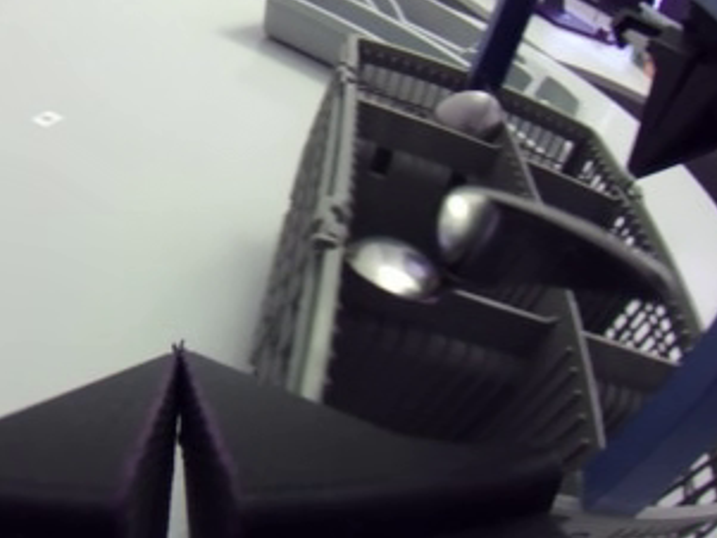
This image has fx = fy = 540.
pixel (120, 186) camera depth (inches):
11.5
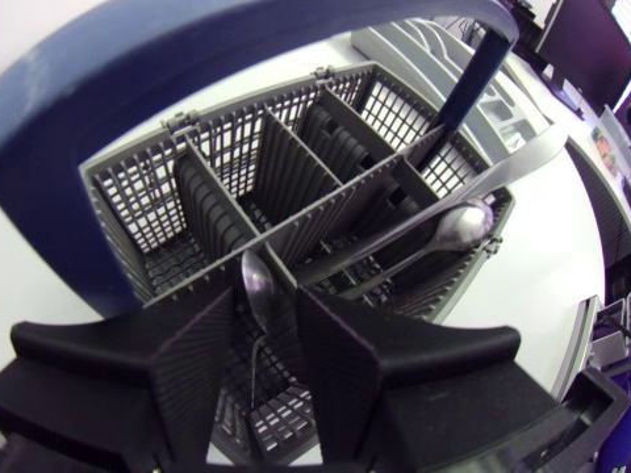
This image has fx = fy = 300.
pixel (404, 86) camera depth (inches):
7.9
